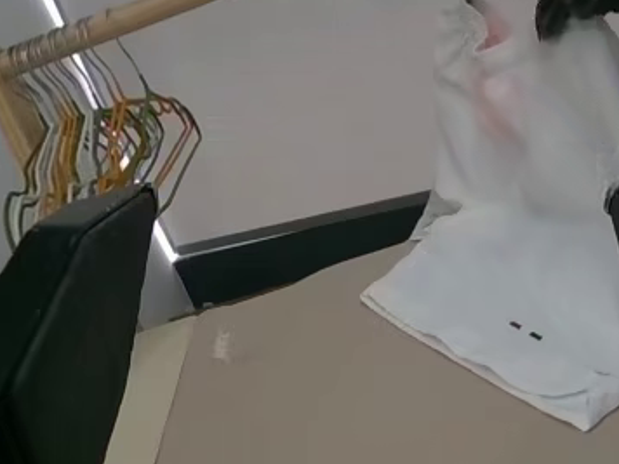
1. Is the spot at pixel (49, 232) nearer to the camera than the spot at pixel (353, 285), or the other way round?
The closer one is the spot at pixel (49, 232).
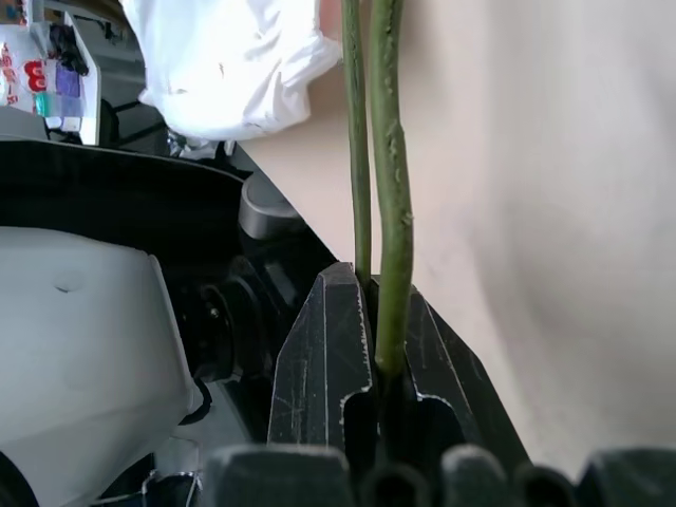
2. Is the spot at pixel (549, 379) nearer to the camera than the spot at pixel (633, 21), or the other way round?
The closer one is the spot at pixel (633, 21).
